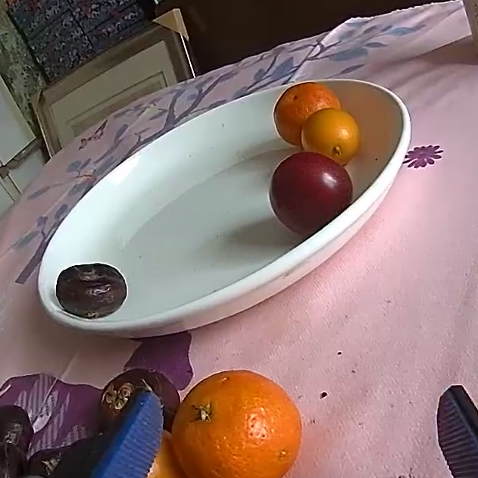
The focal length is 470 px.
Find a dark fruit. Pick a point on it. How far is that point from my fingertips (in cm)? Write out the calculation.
Where the fingertips would meet: pixel (305, 402), depth ≈ 12.9 cm
Dark fruit: pixel (308, 189), depth ≈ 21.9 cm
Ahead = object depth - fingertip depth = 21.9 - 12.9 = 9.0 cm
Right of the fingertips ≈ 0.2 cm
Down from the fingertips ≈ -7.6 cm
Total distance = √(ahead² + right² + down²) = √(9.0² + 0.2² + (-7.6)²) = 11.8 cm
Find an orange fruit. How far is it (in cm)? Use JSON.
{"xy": [237, 428], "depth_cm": 13.6}
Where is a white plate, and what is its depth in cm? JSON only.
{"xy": [182, 217], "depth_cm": 31.5}
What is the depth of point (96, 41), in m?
1.30
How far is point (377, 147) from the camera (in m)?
0.27
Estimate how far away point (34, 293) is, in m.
0.34
